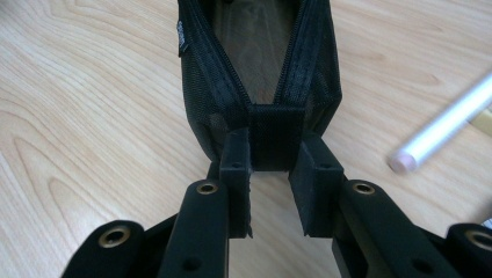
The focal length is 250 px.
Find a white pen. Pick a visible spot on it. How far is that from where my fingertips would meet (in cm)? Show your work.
Where the fingertips would meet: pixel (265, 153), depth ≈ 11.2 cm
White pen: pixel (409, 158), depth ≈ 14.0 cm
Forward = object depth - fingertip depth = 14.0 - 11.2 = 2.8 cm
Right of the fingertips ≈ 8.3 cm
Down from the fingertips ≈ 0.4 cm
Distance = sqrt(forward^2 + right^2 + down^2) = sqrt(2.8^2 + 8.3^2 + 0.4^2) = 8.8 cm
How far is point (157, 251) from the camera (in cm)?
6.4
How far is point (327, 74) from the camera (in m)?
0.106
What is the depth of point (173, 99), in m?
0.186
